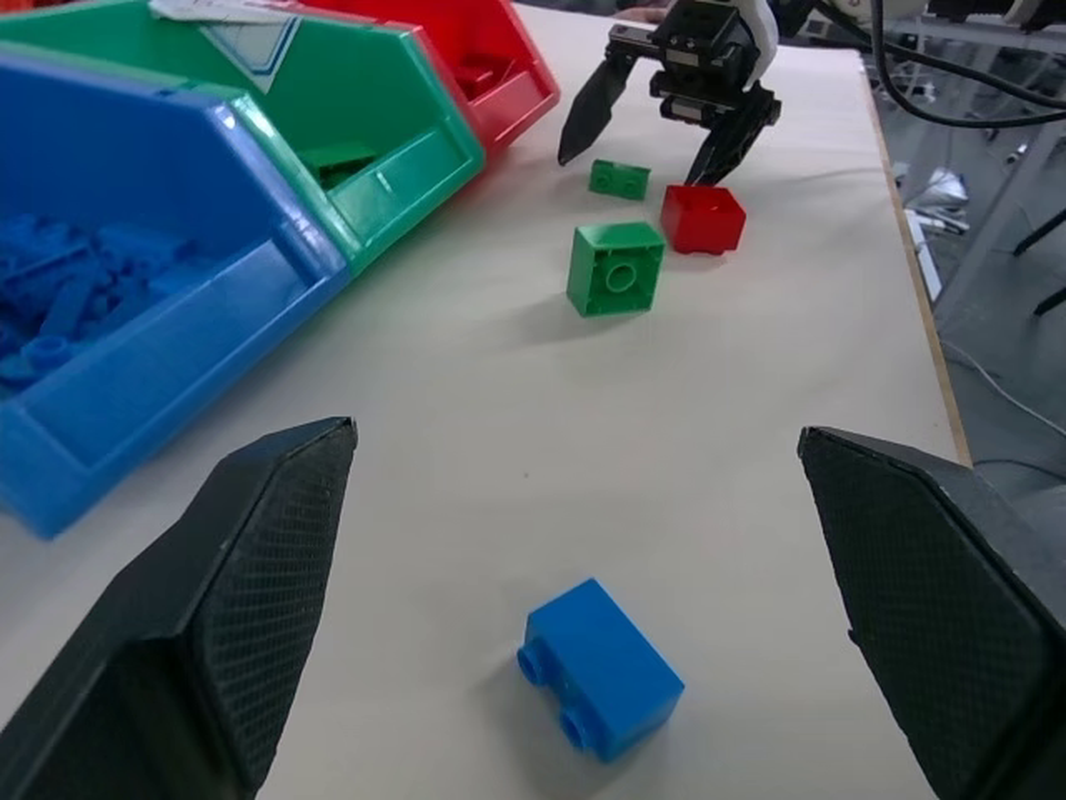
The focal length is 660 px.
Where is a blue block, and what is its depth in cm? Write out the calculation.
Pixel: (600, 670)
Opposite edges: (558, 700), (640, 632)
Size in pixels = sqrt((640 - 558)^2 + (700 - 632)^2) = 107 px
Actual size: about 2.3 cm
Distance from the camera = focal length * actual size / size in pixels = 660 * 2.3 / 107 = 14.2 cm
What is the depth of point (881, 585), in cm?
7.9
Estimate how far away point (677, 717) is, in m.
0.150
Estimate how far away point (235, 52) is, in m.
0.311
